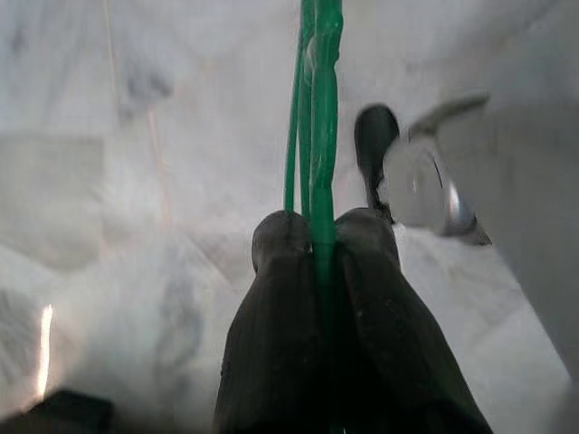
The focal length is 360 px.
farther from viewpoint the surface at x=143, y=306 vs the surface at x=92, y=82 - The surface at x=143, y=306
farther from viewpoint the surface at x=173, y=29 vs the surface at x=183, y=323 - The surface at x=183, y=323
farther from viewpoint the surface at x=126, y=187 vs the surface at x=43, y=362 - The surface at x=43, y=362
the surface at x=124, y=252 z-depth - 66 cm
